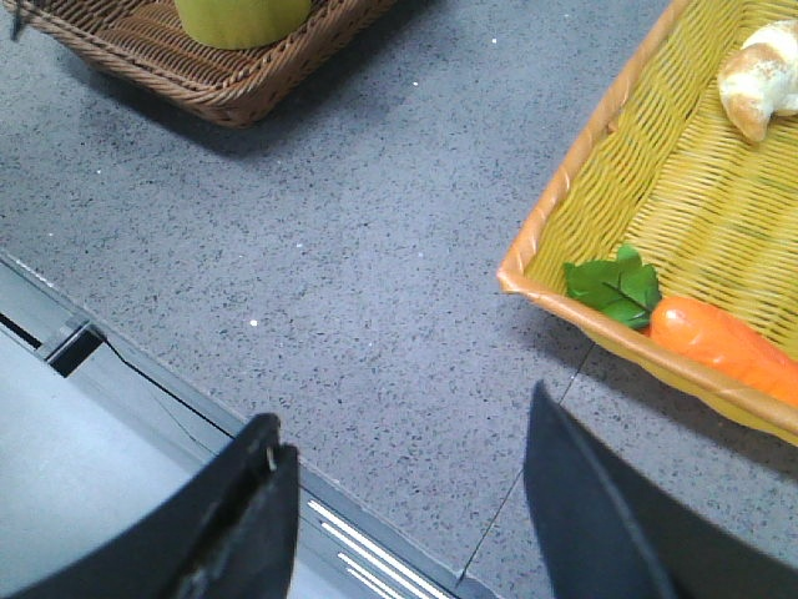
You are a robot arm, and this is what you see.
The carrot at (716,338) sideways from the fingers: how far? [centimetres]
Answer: right by 15.5 centimetres
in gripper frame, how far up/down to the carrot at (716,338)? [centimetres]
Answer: down by 6.2 centimetres
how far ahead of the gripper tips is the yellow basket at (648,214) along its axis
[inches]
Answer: 11.6 inches
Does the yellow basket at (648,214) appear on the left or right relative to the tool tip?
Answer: right
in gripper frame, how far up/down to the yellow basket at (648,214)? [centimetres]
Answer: down by 2.7 centimetres
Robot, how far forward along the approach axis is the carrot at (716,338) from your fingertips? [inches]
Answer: 7.1 inches
